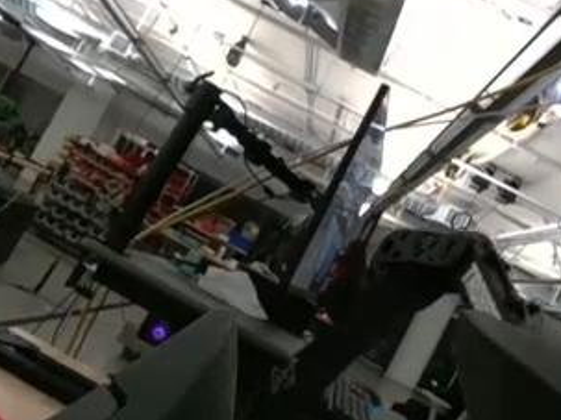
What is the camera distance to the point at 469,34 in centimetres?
381.0

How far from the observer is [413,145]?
4.80m

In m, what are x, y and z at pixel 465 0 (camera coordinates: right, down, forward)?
(1.093, -1.232, 3.541)

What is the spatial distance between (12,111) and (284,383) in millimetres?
4807

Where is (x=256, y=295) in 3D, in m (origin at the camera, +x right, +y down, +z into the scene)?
(-0.056, 0.201, 1.405)

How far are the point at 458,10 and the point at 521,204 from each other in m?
2.25

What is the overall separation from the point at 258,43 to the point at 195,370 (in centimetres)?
539.6

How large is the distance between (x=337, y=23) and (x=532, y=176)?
2.30 metres

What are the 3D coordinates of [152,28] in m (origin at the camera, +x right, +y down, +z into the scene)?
(-1.137, -1.614, 5.420)

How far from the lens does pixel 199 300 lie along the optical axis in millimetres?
1235

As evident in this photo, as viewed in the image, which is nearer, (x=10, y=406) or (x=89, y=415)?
(x=89, y=415)

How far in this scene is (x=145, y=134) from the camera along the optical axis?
544.4 cm

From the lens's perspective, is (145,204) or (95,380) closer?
(95,380)

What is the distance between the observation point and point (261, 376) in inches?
30.34

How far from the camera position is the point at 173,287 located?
122.5 centimetres

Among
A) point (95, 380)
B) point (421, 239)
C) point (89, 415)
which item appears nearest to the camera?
point (89, 415)

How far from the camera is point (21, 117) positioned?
510.3 centimetres

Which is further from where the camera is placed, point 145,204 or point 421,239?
point 145,204

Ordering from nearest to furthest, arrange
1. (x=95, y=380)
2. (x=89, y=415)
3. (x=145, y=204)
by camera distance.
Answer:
(x=89, y=415)
(x=95, y=380)
(x=145, y=204)

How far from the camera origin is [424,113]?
16.055 ft

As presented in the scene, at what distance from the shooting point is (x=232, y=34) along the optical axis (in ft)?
17.33

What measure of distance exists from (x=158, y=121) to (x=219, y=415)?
18.204ft

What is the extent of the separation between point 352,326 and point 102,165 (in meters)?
4.41
